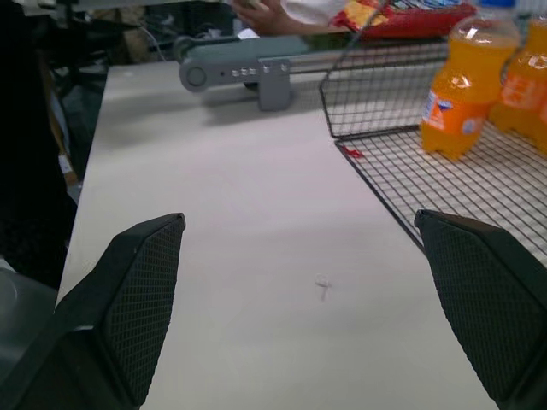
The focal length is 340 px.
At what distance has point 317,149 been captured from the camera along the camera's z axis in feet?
1.284

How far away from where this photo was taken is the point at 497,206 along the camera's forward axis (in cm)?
31.4

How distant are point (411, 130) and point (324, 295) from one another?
0.914 feet

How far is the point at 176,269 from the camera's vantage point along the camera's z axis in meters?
0.092

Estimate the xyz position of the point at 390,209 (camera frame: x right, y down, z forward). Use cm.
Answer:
(11.0, 0.4, 31.1)

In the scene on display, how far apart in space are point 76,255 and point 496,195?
38.3 centimetres

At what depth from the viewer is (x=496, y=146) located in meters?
0.394

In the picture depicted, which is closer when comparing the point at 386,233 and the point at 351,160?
the point at 386,233

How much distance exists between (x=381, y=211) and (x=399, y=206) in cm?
2.0

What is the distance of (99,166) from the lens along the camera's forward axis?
1.218 ft

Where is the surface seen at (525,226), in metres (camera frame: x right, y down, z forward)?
(0.223, 0.019, 0.293)

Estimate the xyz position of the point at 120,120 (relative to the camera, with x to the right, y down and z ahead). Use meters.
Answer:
(-0.204, -0.115, 0.458)

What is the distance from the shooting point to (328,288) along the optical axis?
24.6 centimetres

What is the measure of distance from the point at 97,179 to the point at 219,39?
0.263 meters

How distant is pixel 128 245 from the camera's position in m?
0.072

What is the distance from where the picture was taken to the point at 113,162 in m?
0.377

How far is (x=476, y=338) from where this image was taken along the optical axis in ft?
0.243

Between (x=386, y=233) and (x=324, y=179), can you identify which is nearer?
(x=386, y=233)

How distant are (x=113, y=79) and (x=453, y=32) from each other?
1.738ft

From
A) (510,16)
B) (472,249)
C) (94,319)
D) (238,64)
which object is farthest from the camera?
(238,64)

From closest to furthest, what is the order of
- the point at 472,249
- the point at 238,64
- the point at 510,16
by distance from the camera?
the point at 472,249, the point at 510,16, the point at 238,64

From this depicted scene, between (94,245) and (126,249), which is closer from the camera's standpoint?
(126,249)

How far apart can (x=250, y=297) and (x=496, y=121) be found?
1.286 ft
